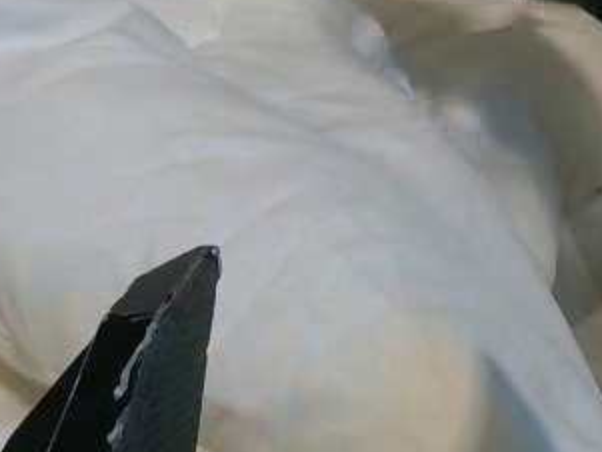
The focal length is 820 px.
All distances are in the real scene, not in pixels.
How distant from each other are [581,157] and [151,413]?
36.1 centimetres

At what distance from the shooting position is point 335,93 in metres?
0.26

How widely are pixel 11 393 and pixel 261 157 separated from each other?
8.6cm

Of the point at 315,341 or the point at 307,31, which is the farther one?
the point at 307,31

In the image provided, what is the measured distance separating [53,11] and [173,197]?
10.3 centimetres

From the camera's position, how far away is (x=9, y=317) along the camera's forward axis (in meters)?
0.21

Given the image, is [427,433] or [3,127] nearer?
[427,433]

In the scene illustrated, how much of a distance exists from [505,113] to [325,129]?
0.570 feet

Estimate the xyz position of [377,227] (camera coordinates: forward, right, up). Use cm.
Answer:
(20.6, 1.9, 0.0)

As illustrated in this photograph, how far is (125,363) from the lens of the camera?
8.8cm

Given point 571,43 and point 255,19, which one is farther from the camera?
point 571,43

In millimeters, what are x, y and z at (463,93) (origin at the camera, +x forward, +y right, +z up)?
(386, 78, 64)

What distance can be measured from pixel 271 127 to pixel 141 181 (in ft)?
0.13

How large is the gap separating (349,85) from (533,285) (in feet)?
0.30

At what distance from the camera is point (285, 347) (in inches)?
6.94

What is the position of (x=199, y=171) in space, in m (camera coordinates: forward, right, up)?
(0.229, -0.028, 0.015)

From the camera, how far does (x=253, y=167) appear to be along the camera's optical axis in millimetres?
227

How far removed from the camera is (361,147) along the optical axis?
244 millimetres

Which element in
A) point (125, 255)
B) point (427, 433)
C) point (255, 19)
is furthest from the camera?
point (255, 19)

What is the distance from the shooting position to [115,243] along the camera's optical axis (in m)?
0.21

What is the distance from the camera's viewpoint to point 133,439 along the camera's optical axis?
0.08 m

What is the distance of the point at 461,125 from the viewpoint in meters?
0.37

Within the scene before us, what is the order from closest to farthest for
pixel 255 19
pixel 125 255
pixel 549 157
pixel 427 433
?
pixel 427 433
pixel 125 255
pixel 255 19
pixel 549 157
